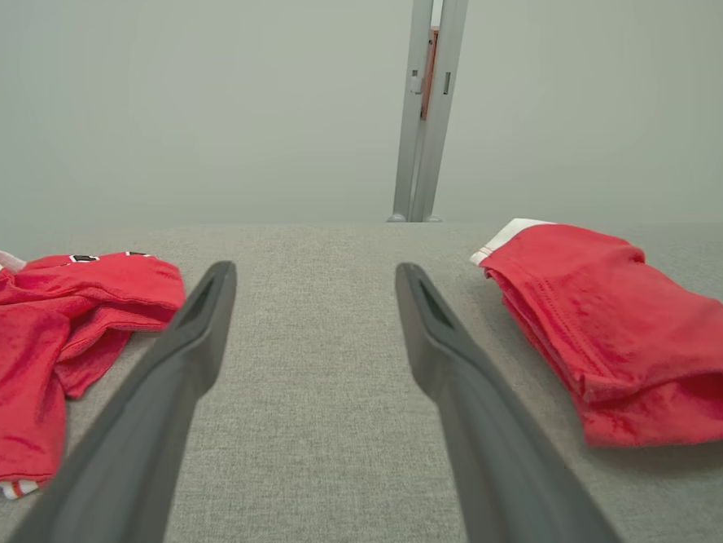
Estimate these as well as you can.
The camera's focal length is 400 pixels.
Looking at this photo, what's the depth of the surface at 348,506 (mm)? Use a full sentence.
The surface at 348,506 sits 199mm from the camera.
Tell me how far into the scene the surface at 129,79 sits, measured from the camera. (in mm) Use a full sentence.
The camera is separated from the surface at 129,79 by 594mm.
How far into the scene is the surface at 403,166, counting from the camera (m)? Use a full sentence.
Looking through the camera, the surface at 403,166 is about 0.741m away.
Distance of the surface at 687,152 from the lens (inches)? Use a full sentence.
The range from the camera to the surface at 687,152 is 30.7in.
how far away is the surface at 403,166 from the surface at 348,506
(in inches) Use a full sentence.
Between the surface at 348,506 and the surface at 403,166, the distance is 24.8in.
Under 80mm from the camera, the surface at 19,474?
No.
